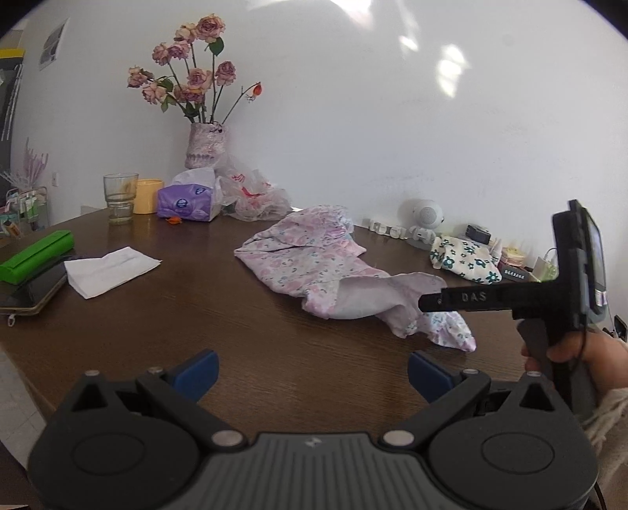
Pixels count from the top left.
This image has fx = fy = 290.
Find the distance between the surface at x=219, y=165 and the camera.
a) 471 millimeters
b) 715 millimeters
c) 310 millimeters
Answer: b
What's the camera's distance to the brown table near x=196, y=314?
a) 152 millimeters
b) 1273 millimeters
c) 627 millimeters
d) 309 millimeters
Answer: d
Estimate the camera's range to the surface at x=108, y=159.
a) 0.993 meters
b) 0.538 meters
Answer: a
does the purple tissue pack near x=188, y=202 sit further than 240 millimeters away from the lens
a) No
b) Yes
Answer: b
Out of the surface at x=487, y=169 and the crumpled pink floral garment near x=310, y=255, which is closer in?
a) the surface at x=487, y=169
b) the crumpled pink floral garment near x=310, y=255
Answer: b
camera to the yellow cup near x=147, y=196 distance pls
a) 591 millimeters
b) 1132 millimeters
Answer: a
